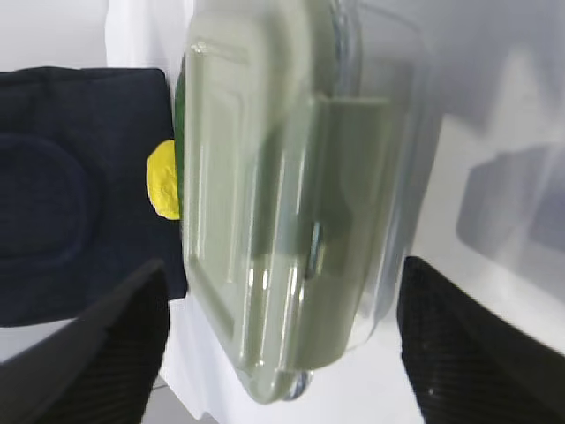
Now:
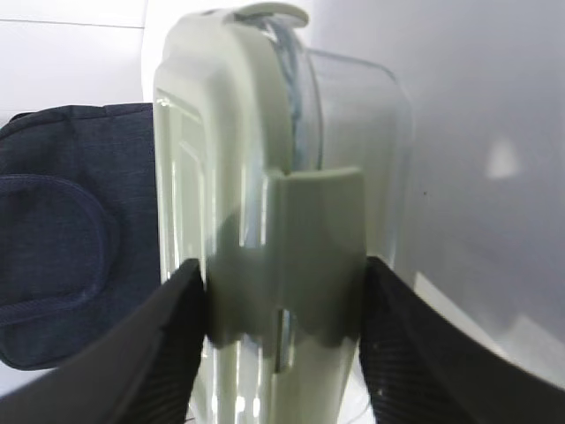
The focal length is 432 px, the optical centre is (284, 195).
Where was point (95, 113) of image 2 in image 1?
[73, 75]
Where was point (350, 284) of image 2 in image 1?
moved
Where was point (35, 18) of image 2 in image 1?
out of view
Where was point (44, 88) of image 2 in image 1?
out of view
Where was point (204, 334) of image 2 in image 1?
moved
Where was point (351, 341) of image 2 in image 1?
moved
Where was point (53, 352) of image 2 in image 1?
[33, 310]
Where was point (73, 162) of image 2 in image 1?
[51, 123]
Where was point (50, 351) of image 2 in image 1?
[31, 308]
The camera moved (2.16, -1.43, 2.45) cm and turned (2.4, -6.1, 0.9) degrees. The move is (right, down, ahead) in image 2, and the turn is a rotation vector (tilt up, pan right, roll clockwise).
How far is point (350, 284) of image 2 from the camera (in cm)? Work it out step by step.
Match in image 1: it moved, so can't triangulate
Estimated depth: about 9.7 cm
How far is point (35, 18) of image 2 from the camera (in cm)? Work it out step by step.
Match in image 1: out of view, so can't triangulate
Estimated depth: about 68.1 cm
